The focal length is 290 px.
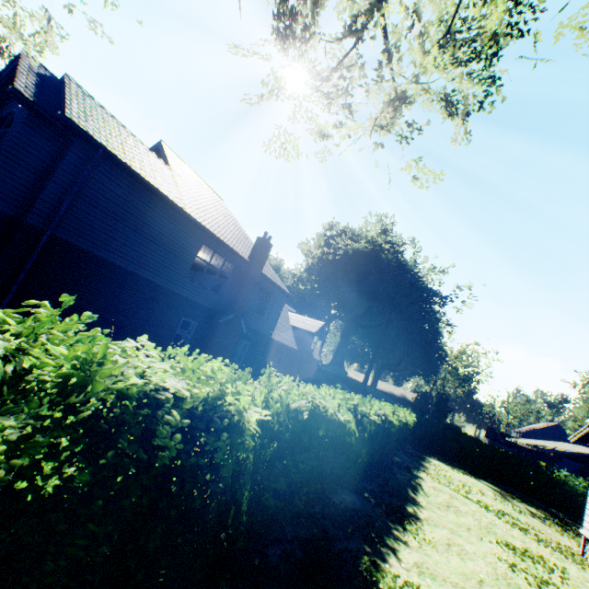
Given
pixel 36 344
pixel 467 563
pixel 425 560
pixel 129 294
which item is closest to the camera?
pixel 36 344

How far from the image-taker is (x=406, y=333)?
190 ft

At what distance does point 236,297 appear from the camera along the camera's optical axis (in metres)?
17.0

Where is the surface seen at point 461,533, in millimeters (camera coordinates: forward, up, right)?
(9250, -7501, 5246)

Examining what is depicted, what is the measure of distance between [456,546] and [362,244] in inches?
1637

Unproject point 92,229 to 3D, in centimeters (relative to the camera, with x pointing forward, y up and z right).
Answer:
(1058, 233, -726)

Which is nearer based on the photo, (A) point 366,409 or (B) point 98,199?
(A) point 366,409

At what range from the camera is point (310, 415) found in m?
5.41

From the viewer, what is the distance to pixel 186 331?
15469 mm

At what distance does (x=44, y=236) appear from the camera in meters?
9.41

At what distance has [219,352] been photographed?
54.6 ft

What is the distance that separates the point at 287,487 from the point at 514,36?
28.8 feet

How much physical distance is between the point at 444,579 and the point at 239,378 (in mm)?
6180

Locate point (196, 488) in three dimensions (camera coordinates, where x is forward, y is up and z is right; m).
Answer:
(3.48, -2.29, -1.16)

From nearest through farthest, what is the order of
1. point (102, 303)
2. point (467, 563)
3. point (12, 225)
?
point (467, 563)
point (12, 225)
point (102, 303)

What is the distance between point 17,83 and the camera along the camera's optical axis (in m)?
8.41

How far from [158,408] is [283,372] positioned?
22679mm

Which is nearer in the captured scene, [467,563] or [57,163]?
[467,563]

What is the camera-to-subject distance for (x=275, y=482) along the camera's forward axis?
5102 mm

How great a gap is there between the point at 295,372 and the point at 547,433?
6535cm

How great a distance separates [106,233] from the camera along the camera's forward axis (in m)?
11.0

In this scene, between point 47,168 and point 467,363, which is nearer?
point 47,168

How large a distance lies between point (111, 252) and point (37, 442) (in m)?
11.0
